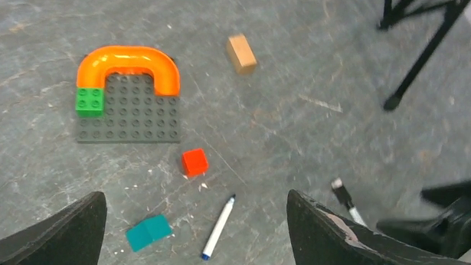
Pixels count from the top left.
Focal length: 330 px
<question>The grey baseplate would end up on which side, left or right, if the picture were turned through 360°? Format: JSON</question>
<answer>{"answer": "left"}</answer>
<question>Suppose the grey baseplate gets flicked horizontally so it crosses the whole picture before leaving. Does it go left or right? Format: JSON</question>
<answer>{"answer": "right"}</answer>
